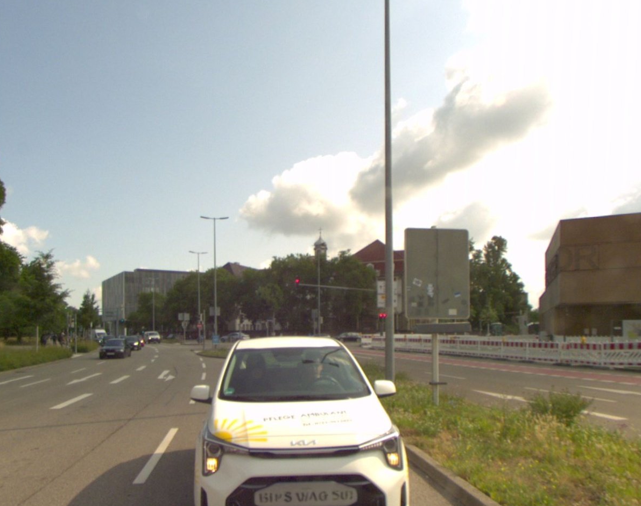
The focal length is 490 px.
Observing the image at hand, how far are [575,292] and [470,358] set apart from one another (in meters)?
6.47

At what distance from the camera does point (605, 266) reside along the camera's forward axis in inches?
1130

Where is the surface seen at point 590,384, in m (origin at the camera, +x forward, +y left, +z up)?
(15.57, -7.99, -4.08)

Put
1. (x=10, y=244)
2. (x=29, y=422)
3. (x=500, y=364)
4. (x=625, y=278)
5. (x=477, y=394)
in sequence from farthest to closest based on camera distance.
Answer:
1. (x=10, y=244)
2. (x=625, y=278)
3. (x=500, y=364)
4. (x=477, y=394)
5. (x=29, y=422)

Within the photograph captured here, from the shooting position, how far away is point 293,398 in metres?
4.89

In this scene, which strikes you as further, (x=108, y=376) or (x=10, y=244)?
(x=10, y=244)

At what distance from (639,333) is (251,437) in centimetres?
3054

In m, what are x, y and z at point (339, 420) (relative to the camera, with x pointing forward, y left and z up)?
(3.79, -0.13, -1.33)

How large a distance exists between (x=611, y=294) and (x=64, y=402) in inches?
1086

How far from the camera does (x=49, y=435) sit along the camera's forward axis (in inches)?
296

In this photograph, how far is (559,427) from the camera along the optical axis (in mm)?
7434

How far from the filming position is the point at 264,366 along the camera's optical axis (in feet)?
14.8

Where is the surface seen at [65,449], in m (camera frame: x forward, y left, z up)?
(6.59, 3.88, -2.93)

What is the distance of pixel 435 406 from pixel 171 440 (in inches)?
183

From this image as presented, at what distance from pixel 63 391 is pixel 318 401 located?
12361 mm

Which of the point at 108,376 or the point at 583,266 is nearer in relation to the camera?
the point at 108,376

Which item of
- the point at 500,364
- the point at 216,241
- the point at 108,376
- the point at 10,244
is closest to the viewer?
the point at 108,376

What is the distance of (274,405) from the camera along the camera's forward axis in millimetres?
4219

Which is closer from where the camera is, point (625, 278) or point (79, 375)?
point (79, 375)

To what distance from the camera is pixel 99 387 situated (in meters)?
15.0

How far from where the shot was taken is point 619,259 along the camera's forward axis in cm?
2852

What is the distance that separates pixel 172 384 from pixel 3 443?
28.1 ft

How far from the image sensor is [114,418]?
361 inches
